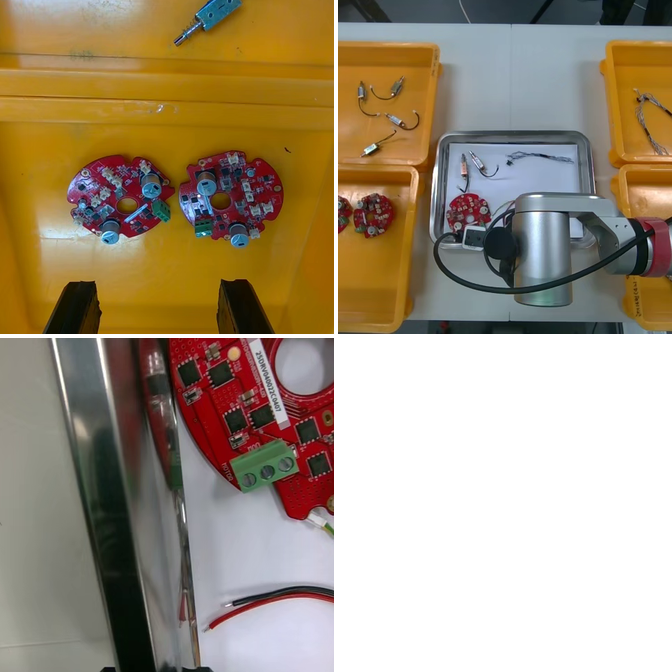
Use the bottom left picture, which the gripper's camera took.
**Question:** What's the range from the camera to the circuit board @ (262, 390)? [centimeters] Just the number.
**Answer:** 8.7

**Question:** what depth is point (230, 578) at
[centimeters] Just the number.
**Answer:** 10.2

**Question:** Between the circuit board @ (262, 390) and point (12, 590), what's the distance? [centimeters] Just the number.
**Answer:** 10.6

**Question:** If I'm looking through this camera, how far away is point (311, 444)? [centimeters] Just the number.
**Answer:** 9.0

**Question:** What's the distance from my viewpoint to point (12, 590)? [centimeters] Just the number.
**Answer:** 10.3

